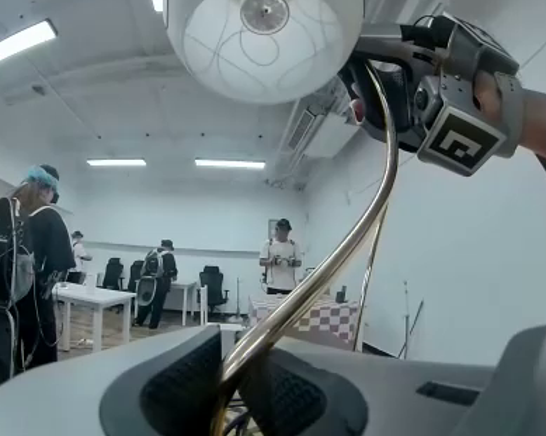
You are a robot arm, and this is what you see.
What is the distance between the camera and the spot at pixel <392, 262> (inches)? 95.0 in or so.
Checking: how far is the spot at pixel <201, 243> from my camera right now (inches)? The depth is 176.8 in.
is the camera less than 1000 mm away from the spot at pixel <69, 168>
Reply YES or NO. NO
